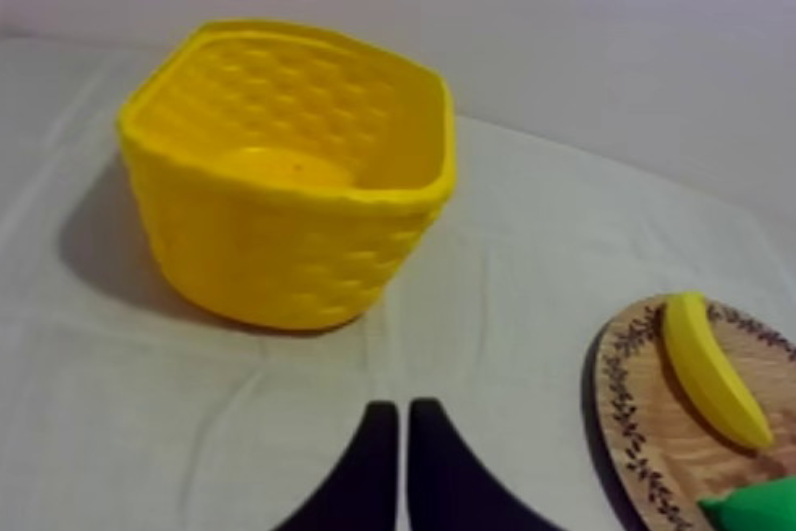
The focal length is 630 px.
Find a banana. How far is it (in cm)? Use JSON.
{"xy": [714, 386], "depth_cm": 40.9}
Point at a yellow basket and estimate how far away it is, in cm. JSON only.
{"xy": [287, 130], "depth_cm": 50.8}
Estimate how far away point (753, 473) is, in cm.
39.4
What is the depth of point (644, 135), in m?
0.69
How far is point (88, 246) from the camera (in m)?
0.40
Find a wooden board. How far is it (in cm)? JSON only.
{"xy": [675, 463], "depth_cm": 38.0}
